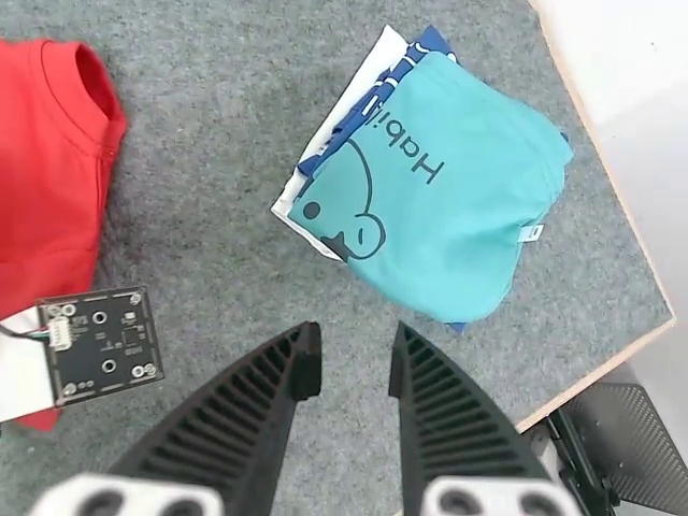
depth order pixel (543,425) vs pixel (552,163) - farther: pixel (543,425)
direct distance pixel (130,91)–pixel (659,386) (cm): 92.1
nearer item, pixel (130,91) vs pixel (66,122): pixel (66,122)
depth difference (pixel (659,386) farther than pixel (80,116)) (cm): 58.6
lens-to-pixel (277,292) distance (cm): 32.1
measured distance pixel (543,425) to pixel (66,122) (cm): 107.2
